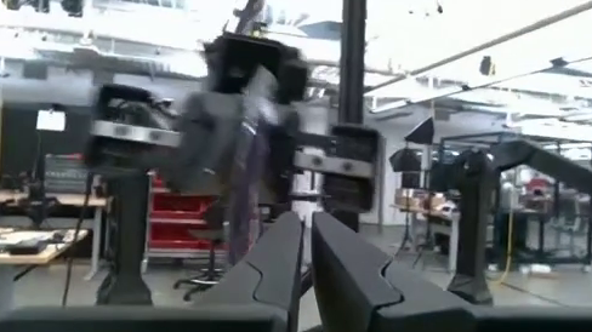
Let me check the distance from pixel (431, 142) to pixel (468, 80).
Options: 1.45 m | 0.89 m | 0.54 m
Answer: 0.89 m
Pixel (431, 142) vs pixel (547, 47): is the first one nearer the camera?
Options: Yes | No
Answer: No
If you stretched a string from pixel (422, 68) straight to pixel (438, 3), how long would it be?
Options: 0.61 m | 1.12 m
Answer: 1.12 m
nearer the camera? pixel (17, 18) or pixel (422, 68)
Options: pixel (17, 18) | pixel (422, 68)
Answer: pixel (17, 18)
